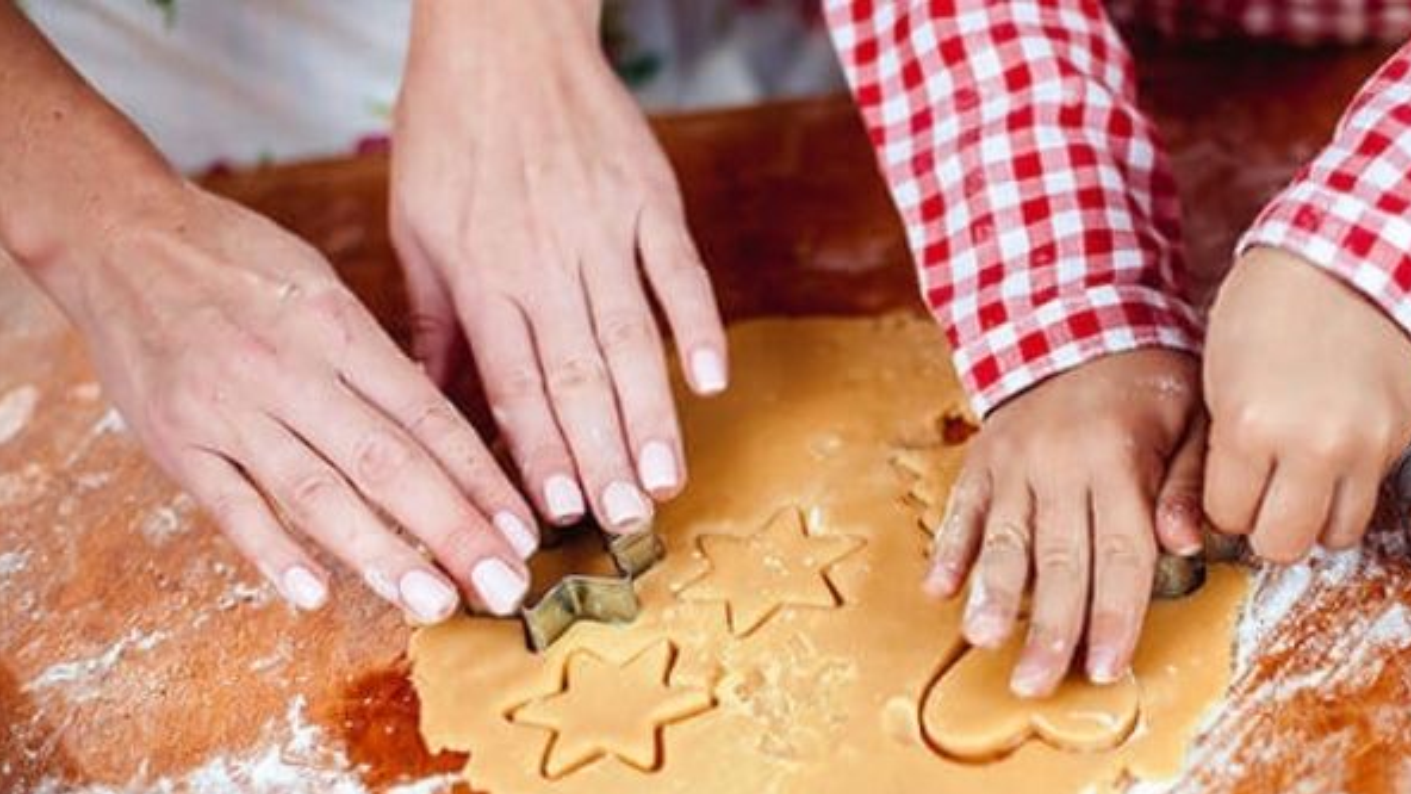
How much distance lies between the surface at (837, 768) and the star-shaped dough cutout at (611, 711), point to point? Measure in inches. Tell me briefly.
Estimated: 3.2 inches.

How far would I have to move to get from the surface at (516, 387) to the surface at (1002, 690) in a straight line? Measure in inches. Tell me briefly.
Approximately 7.9 inches.

distance camera the star-shaped dough cutout at (611, 711)
Measure in inches. Answer in a sentence.
I'd say 38.4 inches.

please estimate depth for the surface at (1002, 690)
Measure in inches. Tell me briefly.
Close to 37.9 inches.

